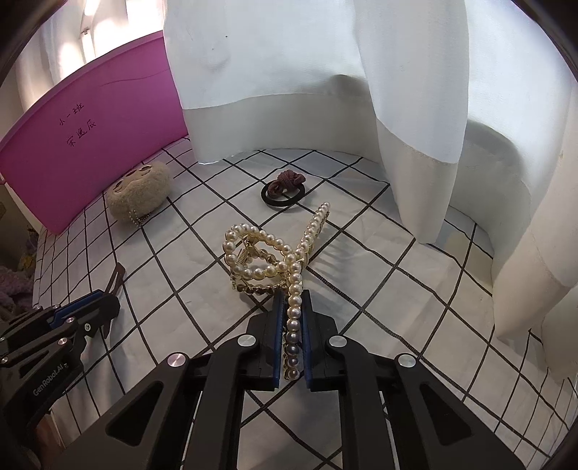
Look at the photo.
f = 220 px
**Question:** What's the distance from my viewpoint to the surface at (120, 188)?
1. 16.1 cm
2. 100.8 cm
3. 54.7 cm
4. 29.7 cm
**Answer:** 1. 16.1 cm

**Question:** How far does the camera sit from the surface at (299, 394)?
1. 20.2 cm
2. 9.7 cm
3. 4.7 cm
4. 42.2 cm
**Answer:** 2. 9.7 cm

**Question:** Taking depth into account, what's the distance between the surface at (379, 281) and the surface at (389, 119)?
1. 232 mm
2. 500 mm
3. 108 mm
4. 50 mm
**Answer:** 3. 108 mm

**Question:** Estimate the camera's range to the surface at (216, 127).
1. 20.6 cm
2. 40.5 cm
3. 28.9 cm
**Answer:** 1. 20.6 cm

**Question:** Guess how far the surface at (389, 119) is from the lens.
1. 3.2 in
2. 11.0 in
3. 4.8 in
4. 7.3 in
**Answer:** 3. 4.8 in

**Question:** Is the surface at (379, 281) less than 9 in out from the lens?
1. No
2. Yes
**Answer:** 2. Yes

